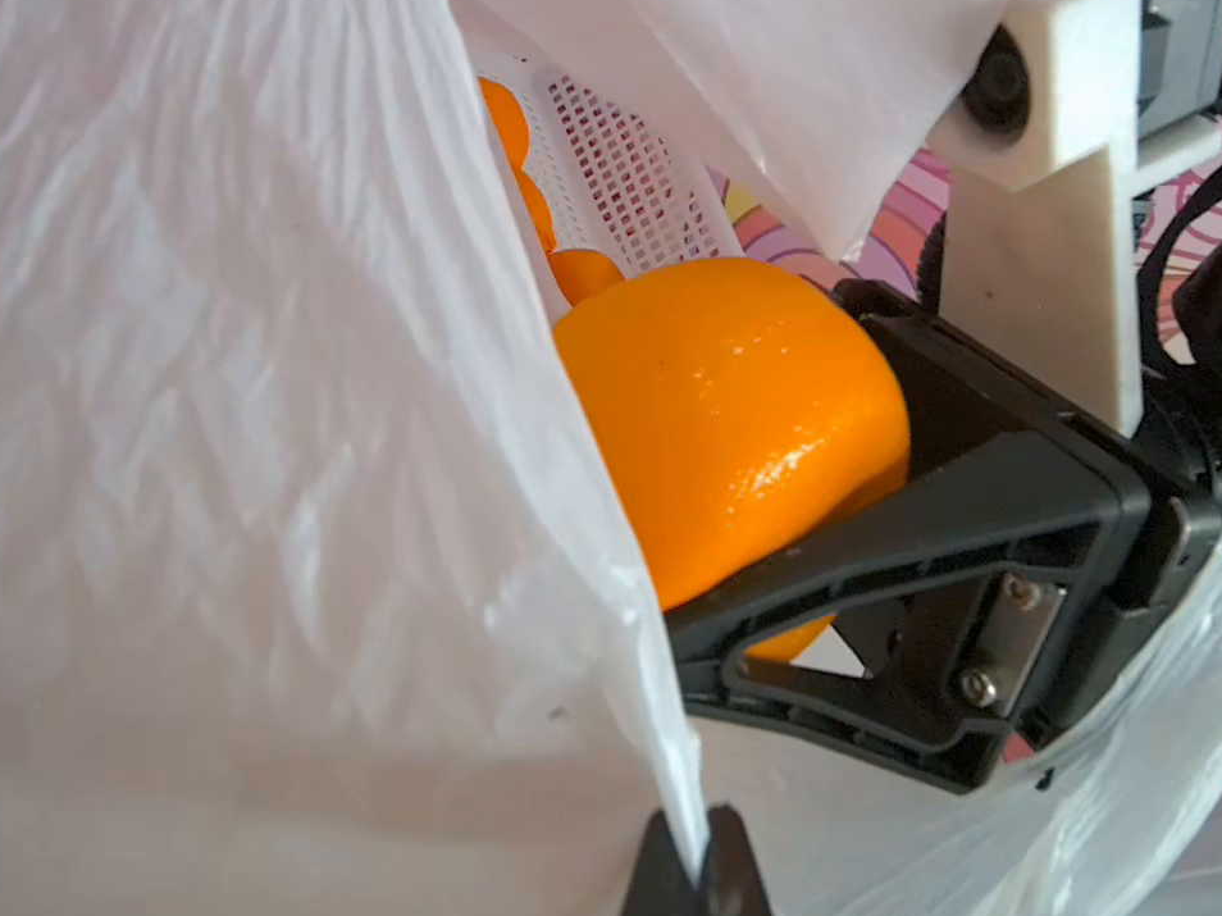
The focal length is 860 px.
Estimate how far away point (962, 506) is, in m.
0.145
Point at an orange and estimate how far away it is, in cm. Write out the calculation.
Position in the image: (734, 382)
Edge pixels: (686, 264), (797, 540)
Size in the image = √((797 - 686)² + (540 - 264)²) = 297 px
True size ≈ 4.6 cm
Distance = focal length · true size / size in the image = 860 · 4.6 / 297 = 13.3 cm
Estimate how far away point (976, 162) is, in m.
0.135
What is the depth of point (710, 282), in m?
0.144
